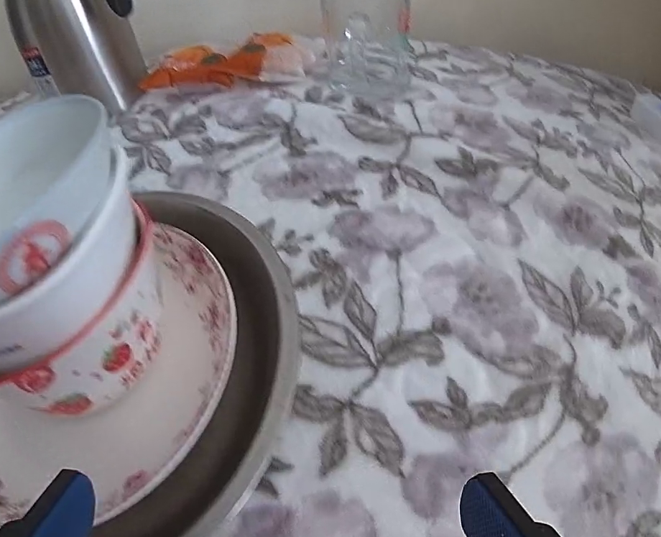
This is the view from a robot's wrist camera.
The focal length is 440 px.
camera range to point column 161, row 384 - 19.1 cm
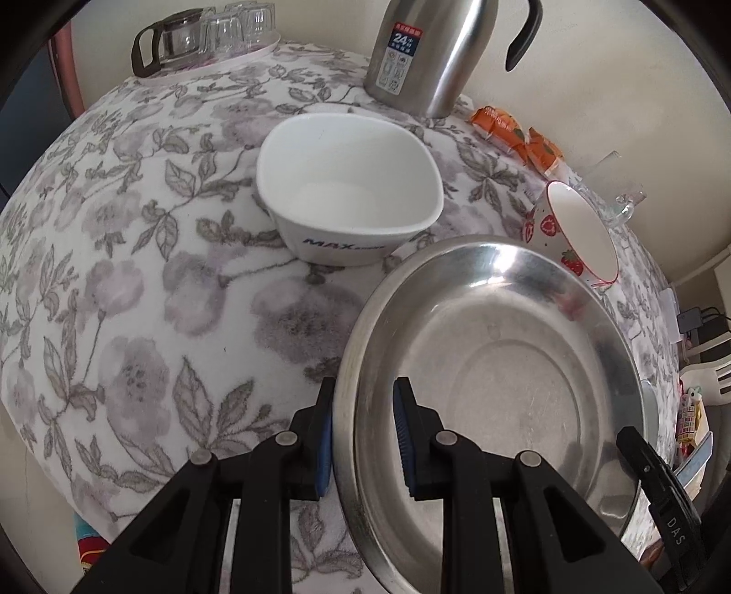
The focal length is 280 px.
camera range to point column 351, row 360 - 10.6 cm
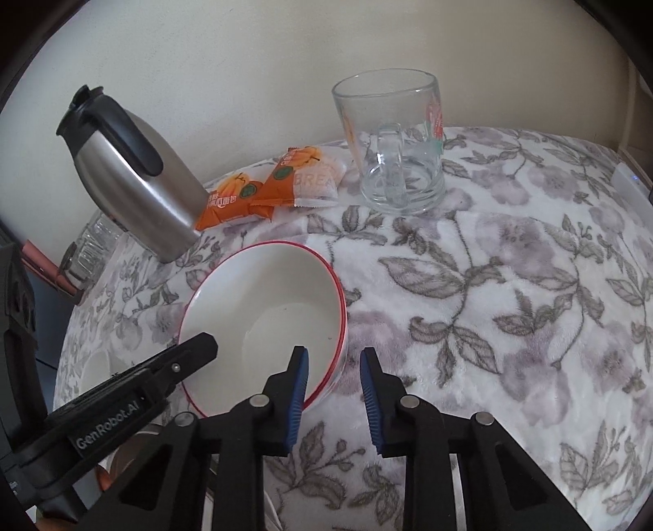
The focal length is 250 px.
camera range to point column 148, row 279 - 30.5 cm
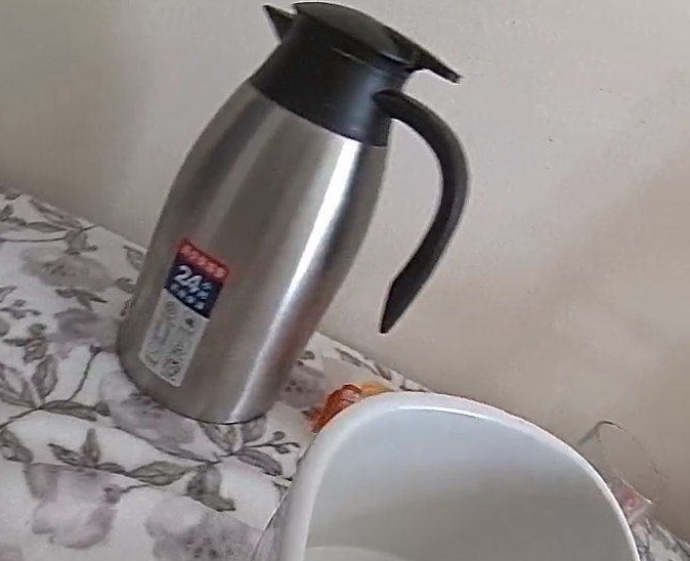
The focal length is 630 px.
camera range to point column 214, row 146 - 35.6 cm
